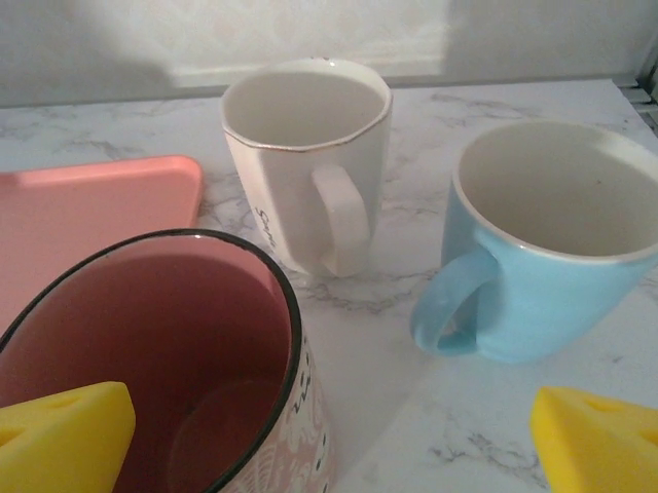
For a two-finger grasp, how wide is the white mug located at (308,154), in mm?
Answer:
73mm
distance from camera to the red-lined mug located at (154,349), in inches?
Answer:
6.5in
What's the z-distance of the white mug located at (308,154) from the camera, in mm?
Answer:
170mm
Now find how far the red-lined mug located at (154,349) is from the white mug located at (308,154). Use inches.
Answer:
4.0in
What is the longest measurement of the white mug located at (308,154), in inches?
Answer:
4.7in
